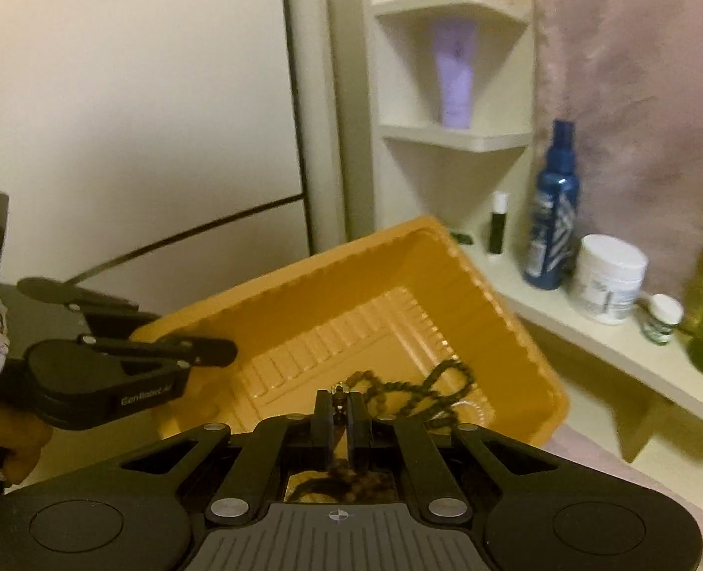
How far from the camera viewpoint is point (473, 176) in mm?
397

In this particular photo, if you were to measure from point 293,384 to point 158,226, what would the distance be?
32.1 cm

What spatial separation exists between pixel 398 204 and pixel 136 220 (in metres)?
0.334

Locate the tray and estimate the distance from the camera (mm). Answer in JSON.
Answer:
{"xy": [339, 285], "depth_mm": 288}

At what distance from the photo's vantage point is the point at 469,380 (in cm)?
31.6

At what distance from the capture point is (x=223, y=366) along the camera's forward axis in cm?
23.4

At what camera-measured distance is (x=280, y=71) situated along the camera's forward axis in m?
0.477

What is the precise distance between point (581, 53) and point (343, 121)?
35.8cm

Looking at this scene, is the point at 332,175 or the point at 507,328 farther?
the point at 332,175

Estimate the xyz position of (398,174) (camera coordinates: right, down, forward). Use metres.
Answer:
(0.051, -0.121, 0.392)

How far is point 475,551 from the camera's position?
4.3cm

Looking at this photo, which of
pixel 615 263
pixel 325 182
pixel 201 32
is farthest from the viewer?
pixel 325 182

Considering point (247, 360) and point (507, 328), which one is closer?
point (247, 360)

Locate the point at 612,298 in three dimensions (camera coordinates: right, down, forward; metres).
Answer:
(0.212, 0.006, 0.248)

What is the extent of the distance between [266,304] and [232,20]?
1.383ft

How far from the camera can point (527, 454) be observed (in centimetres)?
6.9

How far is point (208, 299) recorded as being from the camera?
225 mm

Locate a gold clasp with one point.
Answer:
(339, 394)

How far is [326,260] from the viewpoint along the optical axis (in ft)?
0.878
